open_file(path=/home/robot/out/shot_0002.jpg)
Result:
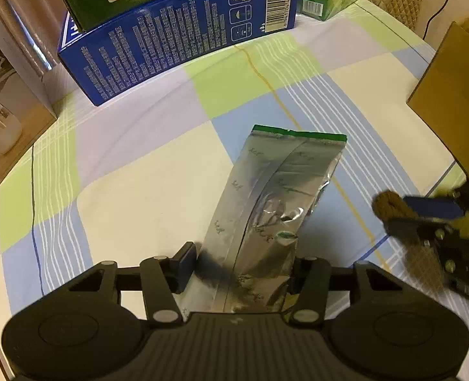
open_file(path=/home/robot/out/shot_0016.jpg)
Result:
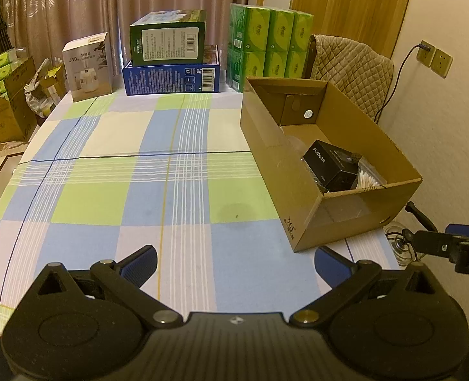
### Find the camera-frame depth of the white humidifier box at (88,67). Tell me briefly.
I'd estimate 0.527 metres.

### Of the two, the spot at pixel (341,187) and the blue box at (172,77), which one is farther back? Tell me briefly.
Looks like the blue box at (172,77).

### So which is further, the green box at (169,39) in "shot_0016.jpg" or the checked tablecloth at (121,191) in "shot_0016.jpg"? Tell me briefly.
The green box is more distant.

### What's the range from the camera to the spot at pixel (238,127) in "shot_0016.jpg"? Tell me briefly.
I'd say 0.549 metres.

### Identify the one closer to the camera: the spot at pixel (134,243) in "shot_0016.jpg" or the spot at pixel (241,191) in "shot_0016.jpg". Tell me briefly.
It's the spot at pixel (134,243) in "shot_0016.jpg".

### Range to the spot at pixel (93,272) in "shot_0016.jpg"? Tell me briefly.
About 0.079 metres from the camera.

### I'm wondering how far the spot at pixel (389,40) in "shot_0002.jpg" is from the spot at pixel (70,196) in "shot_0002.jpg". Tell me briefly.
Somewhere around 0.463 metres.

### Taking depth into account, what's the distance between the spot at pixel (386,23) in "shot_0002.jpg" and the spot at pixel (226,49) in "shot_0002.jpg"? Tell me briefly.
0.313 metres or so.

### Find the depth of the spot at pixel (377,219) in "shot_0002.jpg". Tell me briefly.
Maybe 0.168 metres.

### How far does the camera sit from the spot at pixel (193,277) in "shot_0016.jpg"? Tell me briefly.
About 0.302 metres.

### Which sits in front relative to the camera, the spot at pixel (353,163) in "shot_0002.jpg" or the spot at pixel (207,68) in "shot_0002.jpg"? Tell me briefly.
That's the spot at pixel (353,163) in "shot_0002.jpg".

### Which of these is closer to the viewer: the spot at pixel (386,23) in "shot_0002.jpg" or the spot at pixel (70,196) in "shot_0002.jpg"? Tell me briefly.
Pretty sure it's the spot at pixel (70,196) in "shot_0002.jpg".

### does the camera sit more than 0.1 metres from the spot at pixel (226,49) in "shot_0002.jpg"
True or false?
True

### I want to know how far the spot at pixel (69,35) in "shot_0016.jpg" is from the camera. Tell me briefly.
The spot at pixel (69,35) in "shot_0016.jpg" sits about 1.087 metres away.

